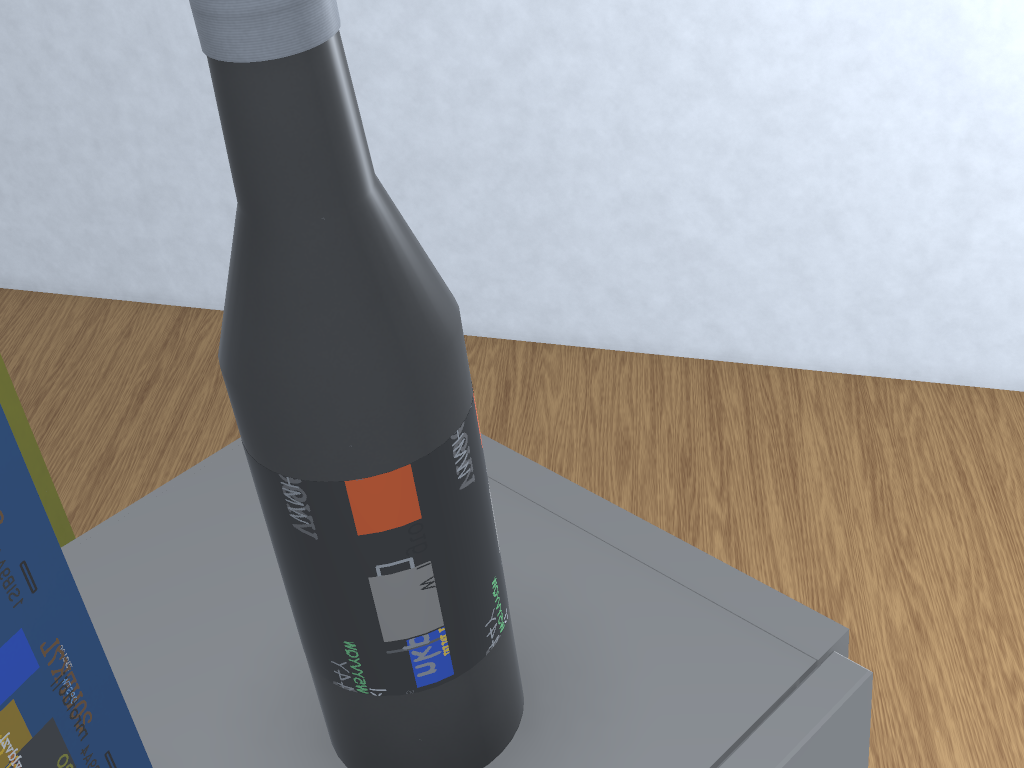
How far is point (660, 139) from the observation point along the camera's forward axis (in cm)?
298.1

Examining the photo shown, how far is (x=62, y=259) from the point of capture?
12.638ft

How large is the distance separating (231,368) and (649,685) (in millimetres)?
169

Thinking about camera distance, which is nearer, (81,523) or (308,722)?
(308,722)

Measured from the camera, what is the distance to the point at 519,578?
45.2 centimetres

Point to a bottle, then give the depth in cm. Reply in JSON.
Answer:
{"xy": [356, 408], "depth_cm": 30.9}

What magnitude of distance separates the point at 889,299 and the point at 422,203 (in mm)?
1129

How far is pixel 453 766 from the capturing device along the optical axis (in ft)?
1.257

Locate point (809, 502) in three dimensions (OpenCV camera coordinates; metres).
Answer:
(0.622, 0.248, 2.824)

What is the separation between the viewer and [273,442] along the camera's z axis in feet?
1.048

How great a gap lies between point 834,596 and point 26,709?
2.445 meters

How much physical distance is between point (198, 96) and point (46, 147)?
551 mm

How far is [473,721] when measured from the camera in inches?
14.90

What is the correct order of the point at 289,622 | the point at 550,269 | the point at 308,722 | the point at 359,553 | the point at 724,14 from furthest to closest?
the point at 550,269 > the point at 724,14 > the point at 289,622 > the point at 308,722 > the point at 359,553

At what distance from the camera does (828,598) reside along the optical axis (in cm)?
259.5

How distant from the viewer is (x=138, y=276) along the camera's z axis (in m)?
3.788

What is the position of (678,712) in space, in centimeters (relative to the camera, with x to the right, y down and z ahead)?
(4.9, 9.7, 39.8)

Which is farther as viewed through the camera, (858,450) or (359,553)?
(858,450)
